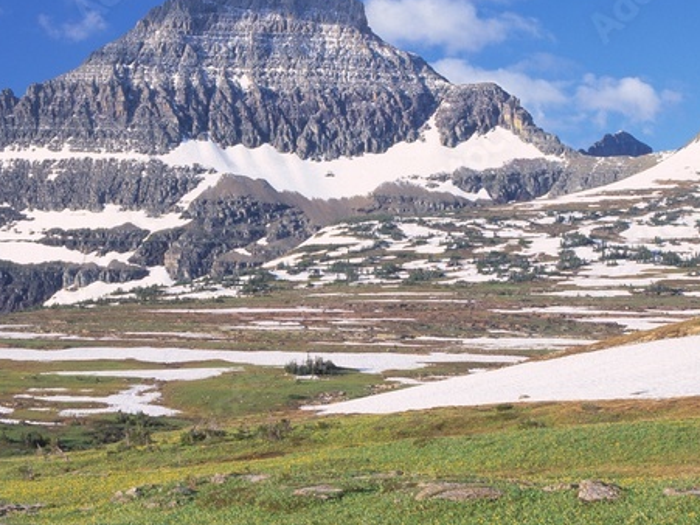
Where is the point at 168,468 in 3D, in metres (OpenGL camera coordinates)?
(-12.02, -13.64, -57.17)

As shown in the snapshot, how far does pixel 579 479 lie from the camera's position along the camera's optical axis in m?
37.4

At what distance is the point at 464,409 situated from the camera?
71.7m

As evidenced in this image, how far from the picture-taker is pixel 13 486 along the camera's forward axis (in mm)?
52912

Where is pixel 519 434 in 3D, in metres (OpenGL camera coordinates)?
(9.53, -9.95, -51.95)

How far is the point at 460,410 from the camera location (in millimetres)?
71131

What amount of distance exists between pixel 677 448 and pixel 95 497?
29.7 metres

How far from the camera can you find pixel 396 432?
63.9 m

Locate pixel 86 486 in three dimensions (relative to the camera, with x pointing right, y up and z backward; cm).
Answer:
(-1566, -1336, -5087)

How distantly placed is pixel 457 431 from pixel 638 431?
15316 millimetres

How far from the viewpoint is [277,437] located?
6757 cm

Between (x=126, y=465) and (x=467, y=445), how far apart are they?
25607mm

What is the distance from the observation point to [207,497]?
4067cm

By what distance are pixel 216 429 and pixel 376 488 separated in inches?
1580

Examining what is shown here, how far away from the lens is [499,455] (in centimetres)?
4650

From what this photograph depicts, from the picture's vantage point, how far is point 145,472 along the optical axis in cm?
5565

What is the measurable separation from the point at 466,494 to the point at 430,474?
939cm
